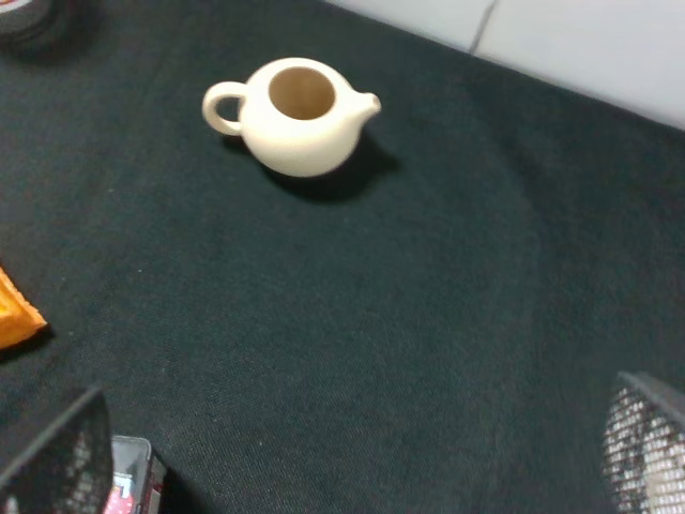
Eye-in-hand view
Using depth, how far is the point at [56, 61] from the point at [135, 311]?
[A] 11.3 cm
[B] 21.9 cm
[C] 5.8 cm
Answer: [B]
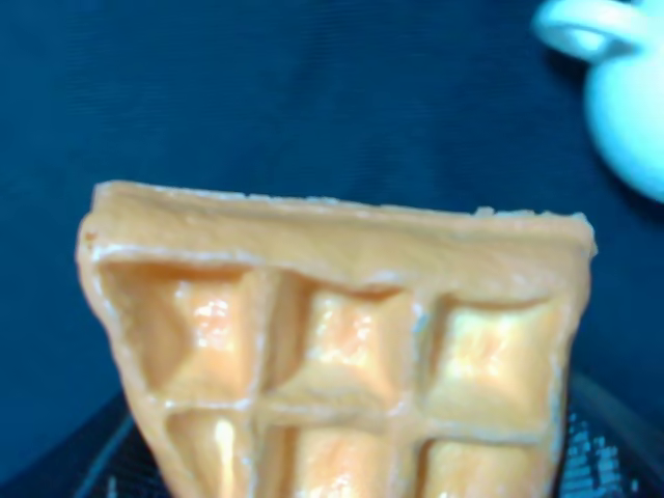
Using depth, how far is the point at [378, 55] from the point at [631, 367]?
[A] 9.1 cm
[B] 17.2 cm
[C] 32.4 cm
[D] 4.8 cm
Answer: [B]
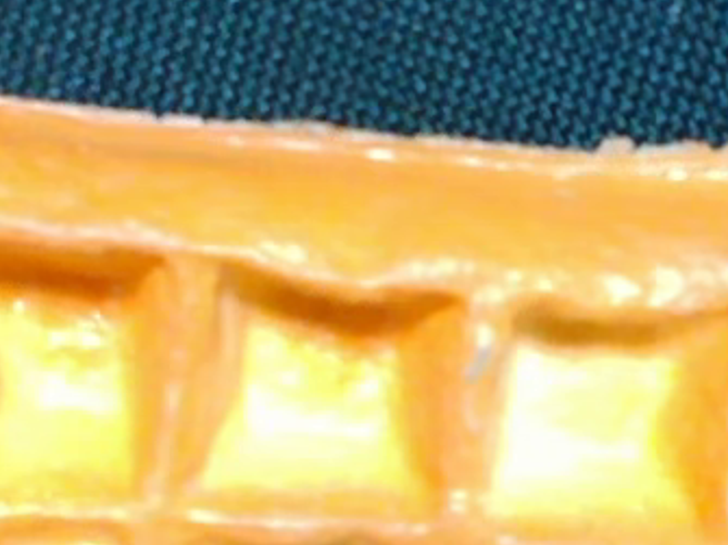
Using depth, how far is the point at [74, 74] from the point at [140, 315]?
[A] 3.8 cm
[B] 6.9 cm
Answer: [A]
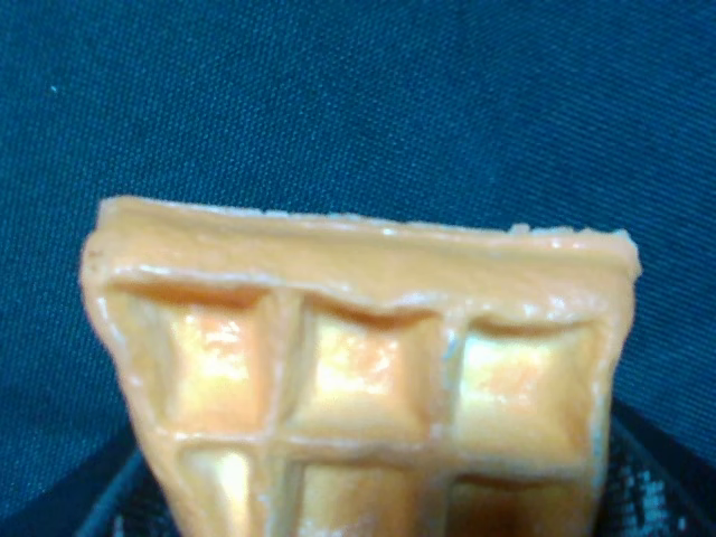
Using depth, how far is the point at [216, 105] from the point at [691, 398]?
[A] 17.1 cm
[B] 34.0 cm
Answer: [A]
